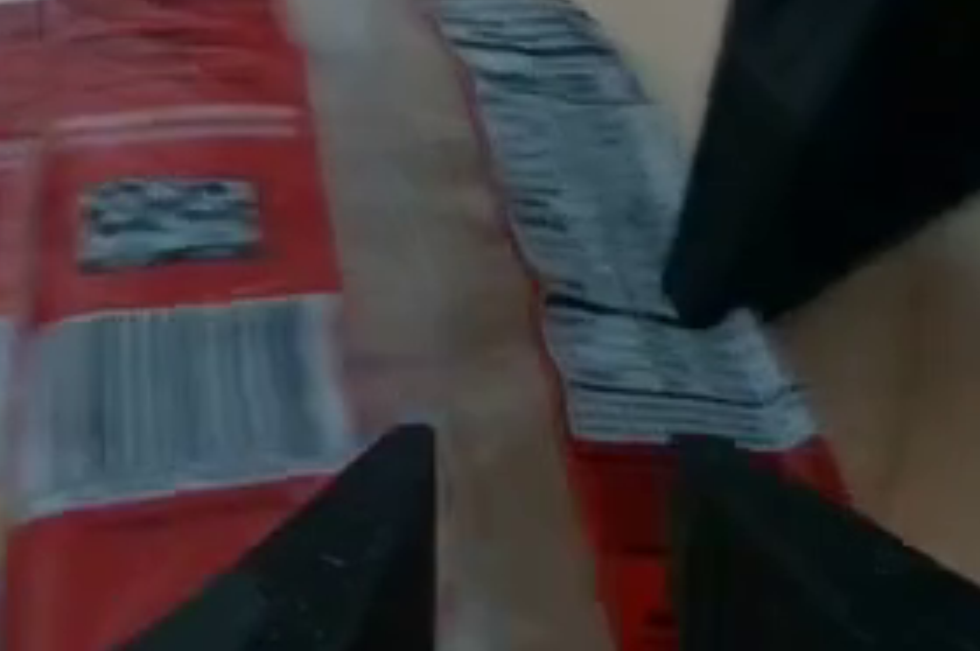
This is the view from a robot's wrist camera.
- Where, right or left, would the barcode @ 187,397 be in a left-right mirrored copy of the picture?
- Right.
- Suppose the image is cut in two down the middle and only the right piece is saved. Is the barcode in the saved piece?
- No.
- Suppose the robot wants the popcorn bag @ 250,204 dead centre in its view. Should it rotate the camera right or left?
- Left.
